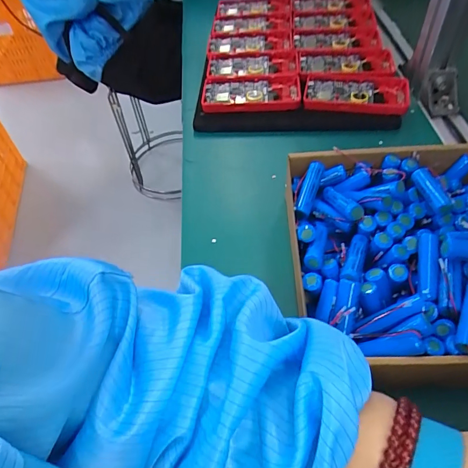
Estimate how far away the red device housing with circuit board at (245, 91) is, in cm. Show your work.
Edges: (200, 98), (301, 92)
True size ≈ 12.9 cm
Size in pixels = √((301 - 200)² + (98 - 92)²) = 101 px
Focal length ≈ 390 px
Depth = focal length · true size / size in pixels = 390 · 12.9 / 101 = 49.8 cm
